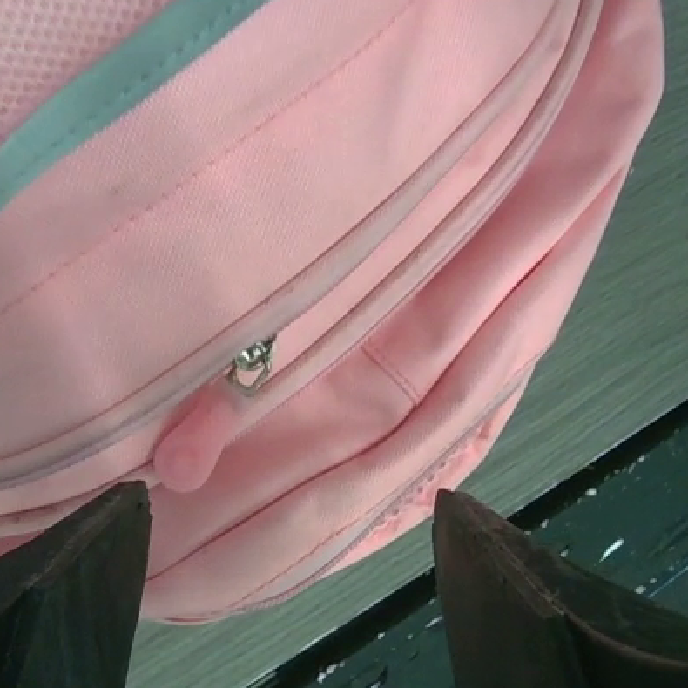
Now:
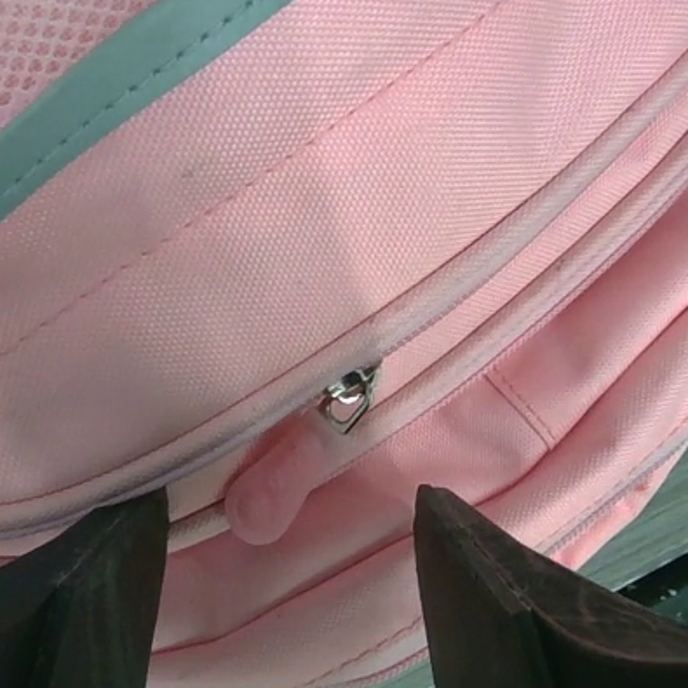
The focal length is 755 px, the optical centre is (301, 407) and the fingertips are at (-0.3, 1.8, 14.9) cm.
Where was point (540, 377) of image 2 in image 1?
[405, 347]
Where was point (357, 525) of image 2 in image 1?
[265, 473]
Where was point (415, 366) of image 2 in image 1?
[305, 340]
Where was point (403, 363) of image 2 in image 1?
[294, 337]
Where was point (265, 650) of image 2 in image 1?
[190, 583]
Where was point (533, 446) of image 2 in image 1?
[403, 404]
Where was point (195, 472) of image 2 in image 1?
[132, 434]
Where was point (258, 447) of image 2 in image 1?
[180, 411]
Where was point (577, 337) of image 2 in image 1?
[431, 313]
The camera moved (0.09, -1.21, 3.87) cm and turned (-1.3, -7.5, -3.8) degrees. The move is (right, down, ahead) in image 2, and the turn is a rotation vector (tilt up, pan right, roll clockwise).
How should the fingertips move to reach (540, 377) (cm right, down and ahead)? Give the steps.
Match in image 1: (405, 347)
Lens distortion: small
Without the rotation = (405, 347) rotated by (1.3, 7.5, 3.8) degrees = (513, 338)
Disparity in y = 338 - 377 = -39 px
Pixels from centre = 338 - 407 = -69 px
Depth = (focal length * move down - pixels from centre * move ahead) / disparity = (755 * (-1.21) - (-69) * 3.87) / (-39) = (-913.55 - (-267.03)) / (-39) = -646.52 / (-39) = 16.6 cm
Right of the camera = (x - centre x) * depth / focal length = (540 - 301) * 16.6 / 755 = 5.3 cm
Down from the camera = (y - centre y) * depth / focal length = (377 - 407) * 16.6 / 755 = -0.7 cm
Offset = (right, down, depth) - fingertips = (5.3, -0.7, 16.6) - (-0.3, 1.8, 14.9) = (5.6, -2.5, 1.7) cm
Would the fingertips close on that exact spot? no
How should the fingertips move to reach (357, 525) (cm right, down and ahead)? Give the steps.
Match in image 1: (265, 473)
Lens distortion: small
Without the rotation = (265, 473) rotated by (1.3, 7.5, 3.8) degrees = (360, 457)
Disparity in y = 457 - 525 = -68 px
Pixels from centre = 457 - 407 = 50 px
Depth = (focal length * move down - pixels from centre * move ahead) / disparity = (755 * (-1.21) - 50 * 3.87) / (-68) = (-913.55 - 193.5) / (-68) = -1107.05 / (-68) = 16.3 cm
Right of the camera = (x - centre x) * depth / focal length = (357 - 301) * 16.3 / 755 = 1.2 cm
Down from the camera = (y - centre y) * depth / focal length = (525 - 407) * 16.3 / 755 = 2.5 cm
Offset = (right, down, depth) - fingertips = (1.2, 2.5, 16.3) - (-0.3, 1.8, 14.9) = (1.5, 0.7, 1.4) cm
Would the fingertips close on that exact spot? maybe
